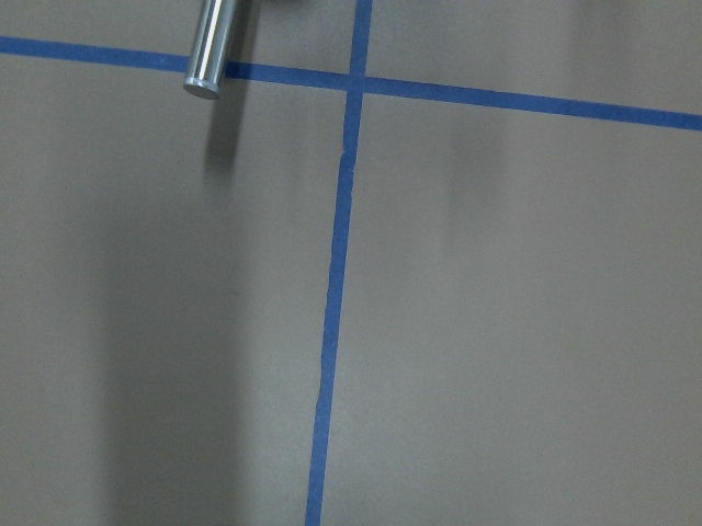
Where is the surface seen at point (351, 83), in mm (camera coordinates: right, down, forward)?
(-1, -110, 314)

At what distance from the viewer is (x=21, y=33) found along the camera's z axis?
301 mm

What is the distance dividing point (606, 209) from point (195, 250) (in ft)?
0.867

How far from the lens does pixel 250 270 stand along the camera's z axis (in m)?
0.320

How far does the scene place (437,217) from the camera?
1.062 feet

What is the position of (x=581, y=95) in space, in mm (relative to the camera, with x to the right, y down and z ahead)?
(146, -106, 323)

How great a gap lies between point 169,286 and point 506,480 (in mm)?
255

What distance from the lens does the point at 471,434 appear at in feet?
1.103

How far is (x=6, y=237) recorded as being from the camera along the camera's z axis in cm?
31.0

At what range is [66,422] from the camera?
32.1 cm

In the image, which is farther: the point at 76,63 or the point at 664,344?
the point at 664,344

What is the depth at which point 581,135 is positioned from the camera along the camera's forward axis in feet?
1.065

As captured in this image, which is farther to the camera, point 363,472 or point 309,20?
point 363,472

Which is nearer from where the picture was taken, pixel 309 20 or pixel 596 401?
pixel 309 20

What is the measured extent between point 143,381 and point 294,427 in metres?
0.101

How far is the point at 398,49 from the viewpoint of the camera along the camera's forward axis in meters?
0.314

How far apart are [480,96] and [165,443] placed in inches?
11.75

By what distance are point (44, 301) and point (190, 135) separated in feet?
0.451

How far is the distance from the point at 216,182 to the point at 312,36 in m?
0.107

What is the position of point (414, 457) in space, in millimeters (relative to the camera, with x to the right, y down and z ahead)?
(41, 130, 335)

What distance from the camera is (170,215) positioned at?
31.4 cm
